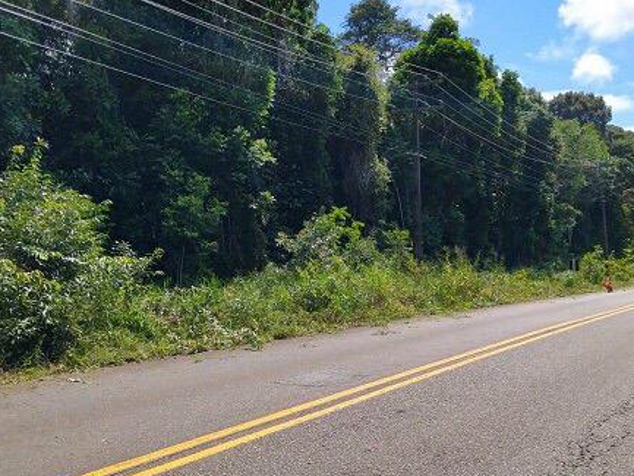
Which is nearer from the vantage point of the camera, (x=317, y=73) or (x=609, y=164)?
(x=317, y=73)

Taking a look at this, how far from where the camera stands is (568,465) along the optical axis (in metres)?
4.85

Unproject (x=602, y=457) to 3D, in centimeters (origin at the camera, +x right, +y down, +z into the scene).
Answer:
(231, 178, 499)

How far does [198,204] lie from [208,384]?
14206mm

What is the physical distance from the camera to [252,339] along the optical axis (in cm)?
1113

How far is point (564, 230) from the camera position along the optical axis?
179 feet

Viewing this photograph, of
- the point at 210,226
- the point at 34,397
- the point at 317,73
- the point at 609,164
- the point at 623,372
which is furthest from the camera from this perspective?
the point at 609,164

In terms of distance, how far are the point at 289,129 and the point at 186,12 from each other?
7111 mm

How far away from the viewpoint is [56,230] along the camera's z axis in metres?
10.6

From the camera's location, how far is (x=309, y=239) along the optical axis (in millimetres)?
23159

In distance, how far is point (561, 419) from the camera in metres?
6.07

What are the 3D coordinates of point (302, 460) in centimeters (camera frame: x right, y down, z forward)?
(-11, 174, 488)

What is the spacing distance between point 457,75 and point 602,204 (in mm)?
32798

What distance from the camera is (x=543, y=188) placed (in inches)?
2005

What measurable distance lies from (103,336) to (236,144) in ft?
46.7

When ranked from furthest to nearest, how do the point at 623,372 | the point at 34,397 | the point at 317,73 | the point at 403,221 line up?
the point at 403,221 → the point at 317,73 → the point at 623,372 → the point at 34,397

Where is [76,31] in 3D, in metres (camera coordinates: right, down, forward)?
(-7.60, -6.54, 20.18)

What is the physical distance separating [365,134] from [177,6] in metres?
11.1

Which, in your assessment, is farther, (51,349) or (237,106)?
(237,106)

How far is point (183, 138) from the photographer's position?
73.5ft

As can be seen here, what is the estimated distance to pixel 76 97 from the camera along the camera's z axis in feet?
68.4

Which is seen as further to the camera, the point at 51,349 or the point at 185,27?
the point at 185,27

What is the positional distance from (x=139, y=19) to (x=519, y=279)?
18.2 metres
